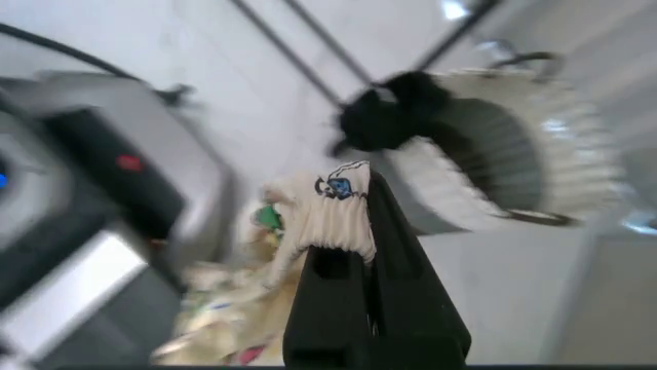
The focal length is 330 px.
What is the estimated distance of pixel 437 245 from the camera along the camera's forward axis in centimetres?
105.0

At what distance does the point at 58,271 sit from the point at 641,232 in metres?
1.930

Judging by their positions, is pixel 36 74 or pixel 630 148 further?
pixel 630 148

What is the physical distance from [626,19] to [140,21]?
1.447 metres

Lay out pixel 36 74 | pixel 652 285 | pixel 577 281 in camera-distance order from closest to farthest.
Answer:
pixel 36 74
pixel 652 285
pixel 577 281

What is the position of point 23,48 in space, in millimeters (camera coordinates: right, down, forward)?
(-718, -324, 772)

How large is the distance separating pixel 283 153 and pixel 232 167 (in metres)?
0.148

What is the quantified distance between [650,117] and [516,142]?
2.203ft

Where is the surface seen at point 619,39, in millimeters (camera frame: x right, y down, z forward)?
(957, -475, 1057)

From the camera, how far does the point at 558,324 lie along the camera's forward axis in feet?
3.705

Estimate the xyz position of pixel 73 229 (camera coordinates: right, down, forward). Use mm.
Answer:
(-262, 46, 339)

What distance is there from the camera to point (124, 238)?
1.153ft

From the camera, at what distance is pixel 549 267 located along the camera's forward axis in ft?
3.917

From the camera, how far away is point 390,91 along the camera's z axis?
0.552 m

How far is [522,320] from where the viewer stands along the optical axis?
1.099 m

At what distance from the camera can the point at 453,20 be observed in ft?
4.188

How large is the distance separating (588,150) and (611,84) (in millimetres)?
623

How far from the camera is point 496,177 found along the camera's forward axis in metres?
0.965

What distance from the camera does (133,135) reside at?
58.6cm

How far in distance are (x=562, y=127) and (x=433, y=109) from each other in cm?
48.0

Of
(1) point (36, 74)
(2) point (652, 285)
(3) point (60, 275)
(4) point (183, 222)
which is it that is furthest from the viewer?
(2) point (652, 285)

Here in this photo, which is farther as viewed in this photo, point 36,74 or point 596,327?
point 596,327

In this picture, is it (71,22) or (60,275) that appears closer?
(60,275)
